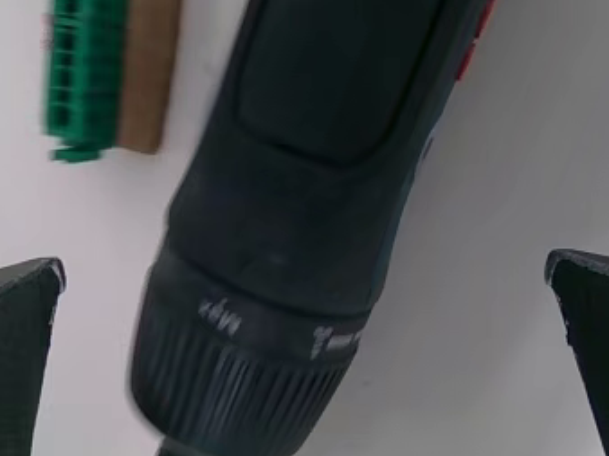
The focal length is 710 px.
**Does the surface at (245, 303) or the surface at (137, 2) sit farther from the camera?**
The surface at (137, 2).

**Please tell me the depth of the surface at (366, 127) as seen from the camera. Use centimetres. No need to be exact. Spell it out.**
Ten centimetres.

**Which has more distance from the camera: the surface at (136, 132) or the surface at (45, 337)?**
The surface at (136, 132).

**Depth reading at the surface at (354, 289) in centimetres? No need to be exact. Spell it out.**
Eleven centimetres.

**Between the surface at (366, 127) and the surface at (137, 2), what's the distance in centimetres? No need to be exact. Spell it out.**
Six centimetres.

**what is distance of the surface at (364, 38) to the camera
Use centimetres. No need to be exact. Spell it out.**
Ten centimetres.

